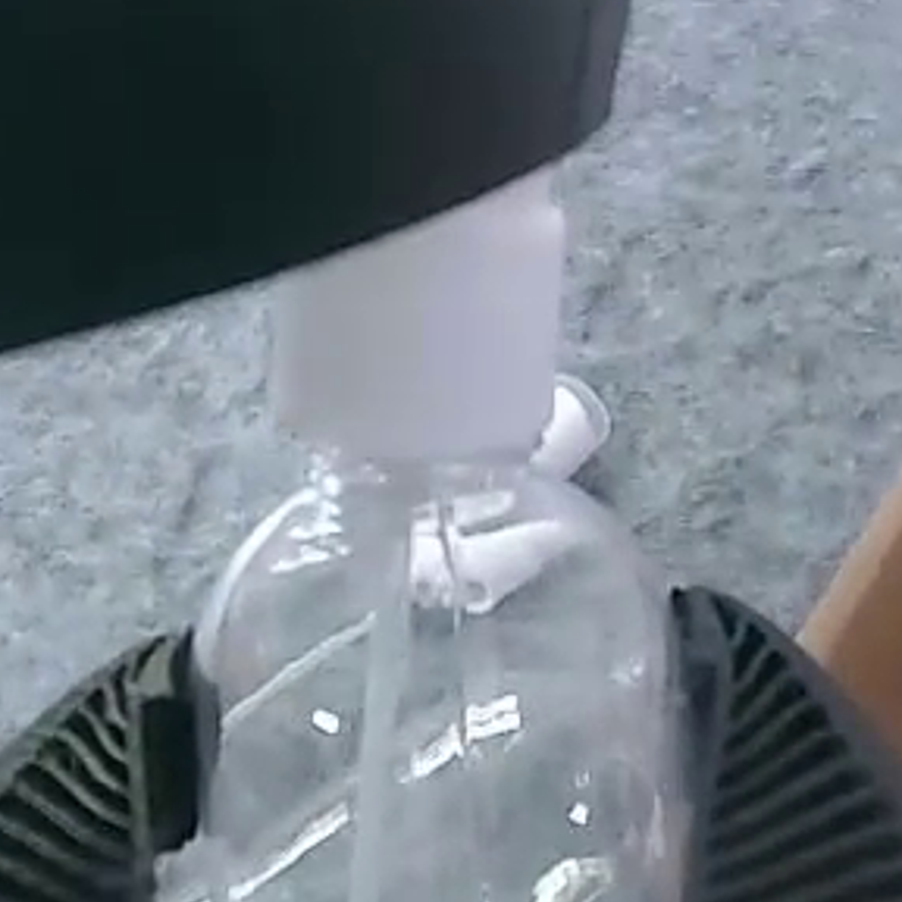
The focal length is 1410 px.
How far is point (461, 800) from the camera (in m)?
0.13
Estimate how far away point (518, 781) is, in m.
0.13
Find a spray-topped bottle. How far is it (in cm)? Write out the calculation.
Position in the image: (449, 793)
Opposite edges: (198, 646), (668, 638)
Apparent size = √((668 - 198)² + (646 - 638)²) = 470 px
True size ≈ 4.2 cm
Depth = focal length × true size / apparent size = 1410 × 4.2 / 470 = 12.6 cm
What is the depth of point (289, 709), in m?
0.12
